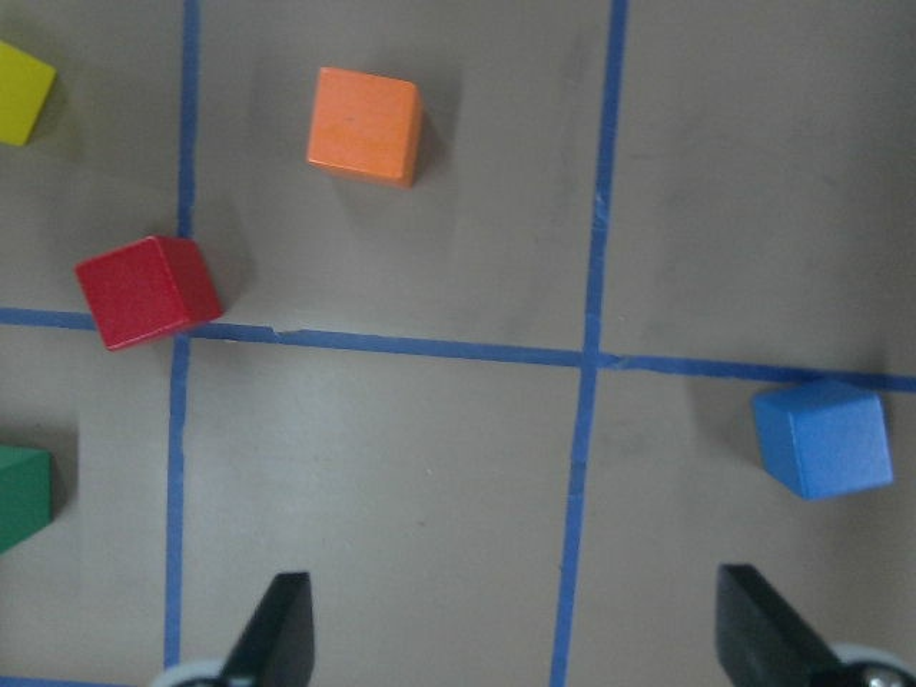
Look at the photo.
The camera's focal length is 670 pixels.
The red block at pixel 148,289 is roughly 6.5cm across.
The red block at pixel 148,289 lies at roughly 34.8cm from the camera.
